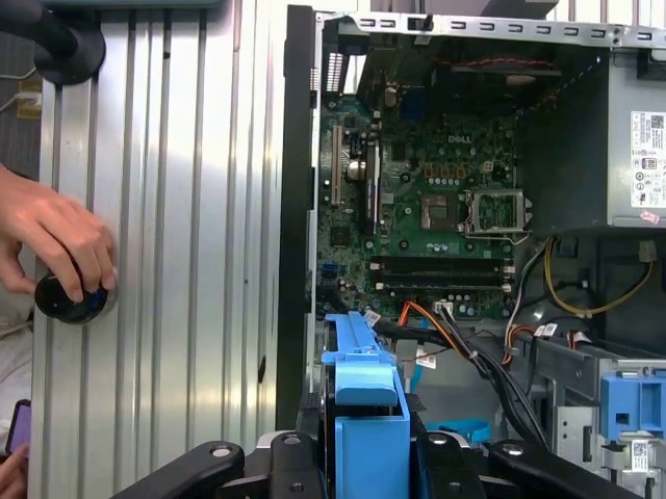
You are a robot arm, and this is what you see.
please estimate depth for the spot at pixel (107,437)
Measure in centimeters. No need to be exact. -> 46 cm
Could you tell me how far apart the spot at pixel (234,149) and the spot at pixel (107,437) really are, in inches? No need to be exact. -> 14 in
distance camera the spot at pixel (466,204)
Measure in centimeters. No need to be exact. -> 46 cm
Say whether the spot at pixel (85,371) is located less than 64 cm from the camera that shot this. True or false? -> true
